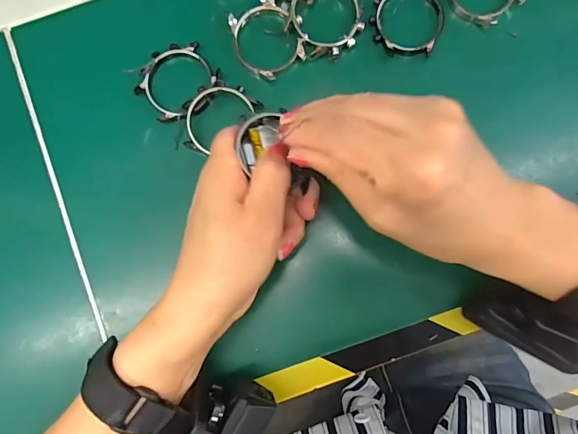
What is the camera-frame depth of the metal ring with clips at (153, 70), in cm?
27.3
